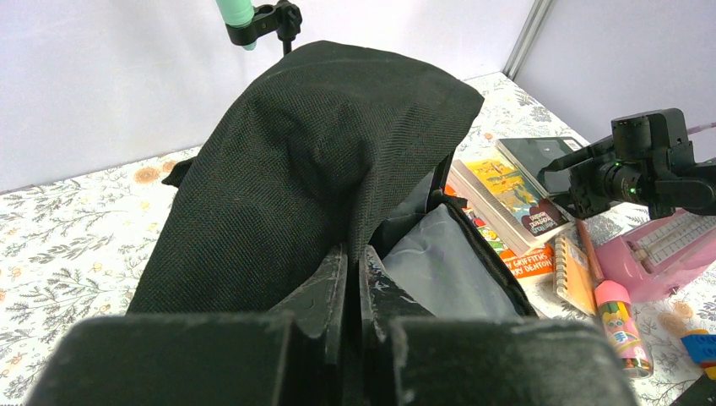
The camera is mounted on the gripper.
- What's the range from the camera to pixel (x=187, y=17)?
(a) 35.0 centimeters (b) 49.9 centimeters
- b
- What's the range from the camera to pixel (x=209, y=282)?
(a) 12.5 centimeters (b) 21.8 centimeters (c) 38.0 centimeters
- a
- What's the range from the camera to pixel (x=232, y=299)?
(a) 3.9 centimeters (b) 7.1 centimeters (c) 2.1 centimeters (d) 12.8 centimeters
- d
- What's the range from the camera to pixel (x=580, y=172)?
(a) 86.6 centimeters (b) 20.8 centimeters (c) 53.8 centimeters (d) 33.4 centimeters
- c
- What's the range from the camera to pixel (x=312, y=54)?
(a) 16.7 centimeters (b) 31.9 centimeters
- a
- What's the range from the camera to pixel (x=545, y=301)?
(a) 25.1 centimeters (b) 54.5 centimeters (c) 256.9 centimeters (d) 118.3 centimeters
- b
